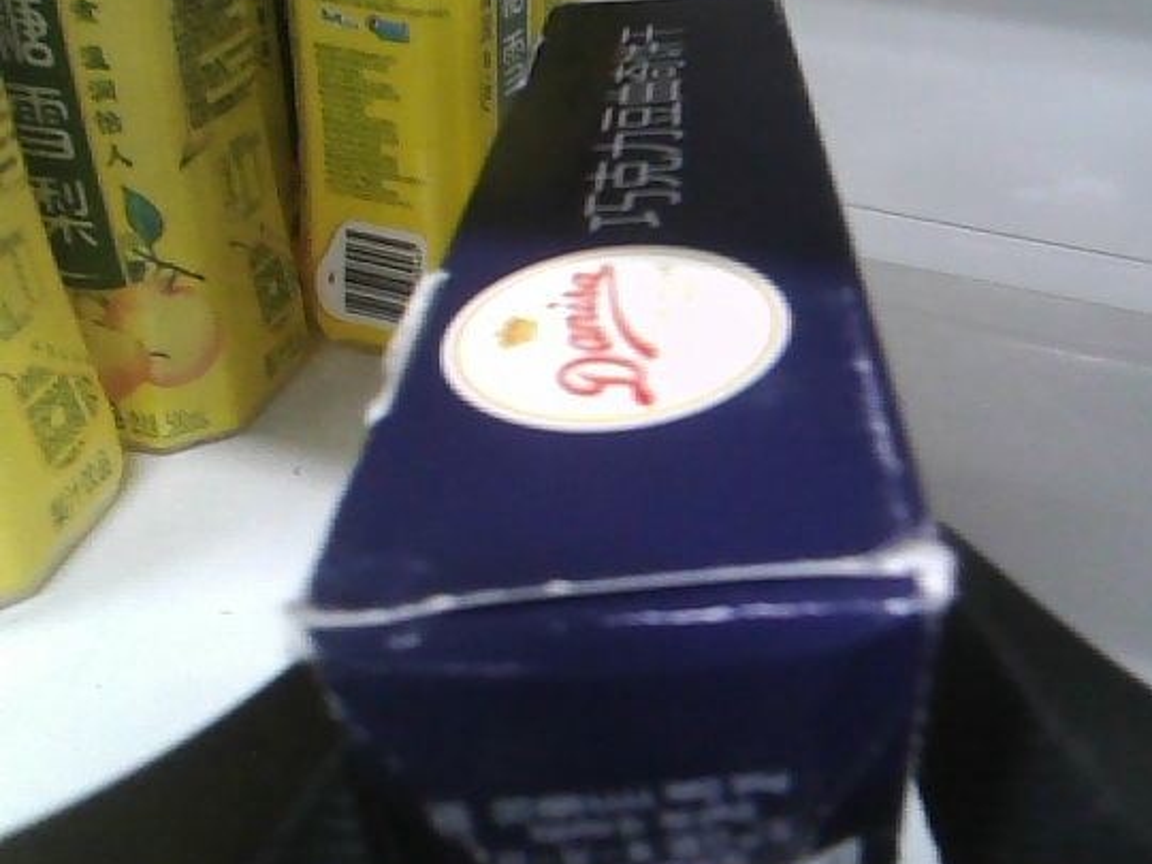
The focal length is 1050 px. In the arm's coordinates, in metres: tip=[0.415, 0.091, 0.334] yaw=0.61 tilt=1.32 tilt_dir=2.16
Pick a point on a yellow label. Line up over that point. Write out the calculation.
Yellow label: at (58, 438)
Spot straight below the gripper: (683, 607)
Offset right in the image ≈ -0.125 m
Offset up in the image ≈ 0.088 m
Image right, in the arm's axes = (cos(yaw), sin(yaw)) = (cos(0.61), sin(0.61)) = (0.820, 0.573)
Image up, in the arm's axes = (-sin(yaw), cos(yaw)) = (-0.573, 0.820)
Move = offset right × image right + offset up × image up = -0.125 × (0.820, 0.573) + 0.088 × (-0.573, 0.820) = (-0.153, 0.001) m
Target = tip + move = (0.415, 0.091) + (-0.153, 0.001) = (0.262, 0.092) m
Length of the move = √((-0.153)² + 0.001²) = 0.153 m
Already lined up (within 0.02 m)? 0.153 ≥ 0.02, so no
